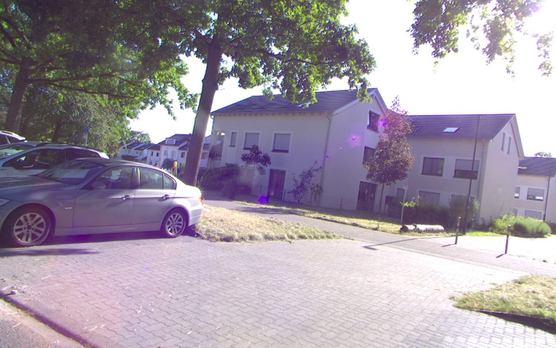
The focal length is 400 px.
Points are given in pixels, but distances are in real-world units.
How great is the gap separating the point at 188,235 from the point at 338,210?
19571 mm

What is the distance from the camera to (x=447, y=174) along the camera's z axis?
32.3 meters

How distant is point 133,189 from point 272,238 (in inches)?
143

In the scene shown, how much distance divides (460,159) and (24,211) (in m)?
31.8

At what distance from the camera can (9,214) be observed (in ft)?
19.3

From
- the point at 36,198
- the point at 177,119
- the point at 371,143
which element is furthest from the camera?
the point at 371,143

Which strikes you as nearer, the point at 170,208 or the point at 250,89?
the point at 170,208

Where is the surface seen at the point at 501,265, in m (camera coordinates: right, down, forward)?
(6.19, 2.43, 10.67)

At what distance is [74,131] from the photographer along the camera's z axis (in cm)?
3934

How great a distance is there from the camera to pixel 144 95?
21915 mm

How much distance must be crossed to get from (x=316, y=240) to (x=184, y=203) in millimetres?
3970

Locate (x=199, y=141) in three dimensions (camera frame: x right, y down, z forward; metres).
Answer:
(-2.41, -0.95, 12.32)

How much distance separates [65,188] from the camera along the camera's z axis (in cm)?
651

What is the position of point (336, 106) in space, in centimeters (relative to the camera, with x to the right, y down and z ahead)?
(444, -493, 3007)

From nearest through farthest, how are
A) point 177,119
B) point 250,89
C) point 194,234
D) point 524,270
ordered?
point 194,234
point 524,270
point 250,89
point 177,119

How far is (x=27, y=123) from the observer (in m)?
43.2

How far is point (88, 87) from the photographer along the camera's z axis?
799 inches

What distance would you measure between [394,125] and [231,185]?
39.2 feet

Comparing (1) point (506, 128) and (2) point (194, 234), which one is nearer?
(2) point (194, 234)

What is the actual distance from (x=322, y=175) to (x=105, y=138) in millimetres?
22126

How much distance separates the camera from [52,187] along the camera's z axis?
6431 millimetres

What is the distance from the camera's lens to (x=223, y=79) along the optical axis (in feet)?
56.1

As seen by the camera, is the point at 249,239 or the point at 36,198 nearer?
the point at 36,198
